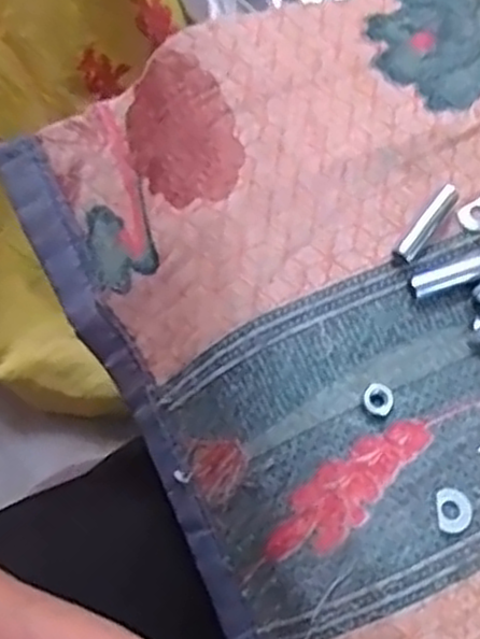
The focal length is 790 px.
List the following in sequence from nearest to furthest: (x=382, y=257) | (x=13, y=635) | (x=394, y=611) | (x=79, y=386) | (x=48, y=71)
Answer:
(x=13, y=635) → (x=394, y=611) → (x=382, y=257) → (x=48, y=71) → (x=79, y=386)

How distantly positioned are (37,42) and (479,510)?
1.697 feet

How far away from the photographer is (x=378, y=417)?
35.4cm

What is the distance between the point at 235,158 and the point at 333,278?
0.077m

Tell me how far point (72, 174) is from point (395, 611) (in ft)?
0.864

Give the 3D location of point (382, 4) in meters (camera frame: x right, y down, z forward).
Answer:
(0.079, -0.174, 0.430)

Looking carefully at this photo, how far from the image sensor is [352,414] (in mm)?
355

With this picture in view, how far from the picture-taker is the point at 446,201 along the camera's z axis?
14.68 inches

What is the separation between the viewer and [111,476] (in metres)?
0.480

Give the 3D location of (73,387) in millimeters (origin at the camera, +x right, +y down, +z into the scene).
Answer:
(-163, 67, 792)

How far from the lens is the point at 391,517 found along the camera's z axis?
13.50 inches

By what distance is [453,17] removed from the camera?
1.369ft

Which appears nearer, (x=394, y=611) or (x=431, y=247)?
(x=394, y=611)

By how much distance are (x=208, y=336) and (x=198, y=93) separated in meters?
0.124

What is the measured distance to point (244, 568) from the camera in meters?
0.382

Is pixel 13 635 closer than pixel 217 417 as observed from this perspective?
Yes

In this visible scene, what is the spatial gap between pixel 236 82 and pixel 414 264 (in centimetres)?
12.9

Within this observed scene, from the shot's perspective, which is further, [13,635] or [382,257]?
[382,257]

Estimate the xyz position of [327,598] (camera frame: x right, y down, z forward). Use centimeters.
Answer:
(3.8, 11.9, 34.3)

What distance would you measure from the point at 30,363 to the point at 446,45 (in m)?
0.509

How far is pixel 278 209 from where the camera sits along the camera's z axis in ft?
1.225

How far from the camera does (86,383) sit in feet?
2.595

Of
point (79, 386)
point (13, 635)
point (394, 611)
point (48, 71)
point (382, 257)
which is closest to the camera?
point (13, 635)
